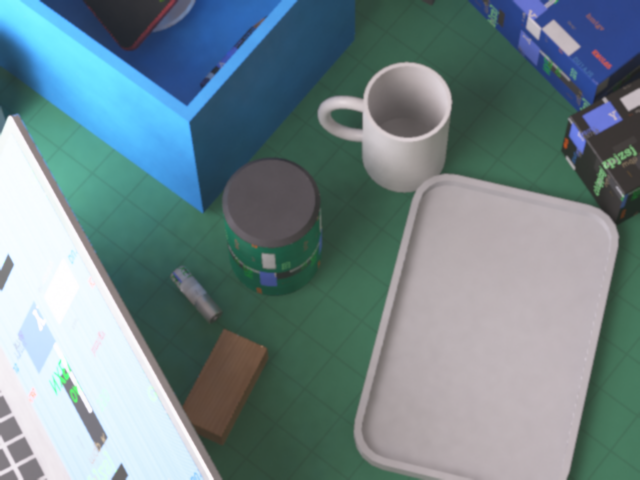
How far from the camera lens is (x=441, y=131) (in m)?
1.566

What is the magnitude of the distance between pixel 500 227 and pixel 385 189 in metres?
0.098

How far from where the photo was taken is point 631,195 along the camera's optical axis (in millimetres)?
1581

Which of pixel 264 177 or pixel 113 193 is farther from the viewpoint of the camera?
pixel 113 193

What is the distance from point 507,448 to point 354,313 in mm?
162

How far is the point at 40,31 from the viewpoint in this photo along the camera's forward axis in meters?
1.546

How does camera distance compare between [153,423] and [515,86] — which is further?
[515,86]

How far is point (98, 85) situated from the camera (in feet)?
5.104

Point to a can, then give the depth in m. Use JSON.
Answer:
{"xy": [273, 225], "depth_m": 1.514}

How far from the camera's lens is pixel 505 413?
156.9cm

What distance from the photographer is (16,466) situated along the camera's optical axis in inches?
60.90

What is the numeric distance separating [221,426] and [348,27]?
1.154 ft

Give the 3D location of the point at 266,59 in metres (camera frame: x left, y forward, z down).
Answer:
(0.041, 1.541, -0.137)

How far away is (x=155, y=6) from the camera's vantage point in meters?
1.643

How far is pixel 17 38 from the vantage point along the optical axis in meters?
1.599

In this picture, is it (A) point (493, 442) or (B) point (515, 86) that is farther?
(B) point (515, 86)

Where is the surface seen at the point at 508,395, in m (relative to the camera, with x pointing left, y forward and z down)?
(-0.146, 1.574, 0.121)

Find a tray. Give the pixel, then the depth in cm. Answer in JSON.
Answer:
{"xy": [486, 334], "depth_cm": 159.4}

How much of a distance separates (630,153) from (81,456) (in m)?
0.483
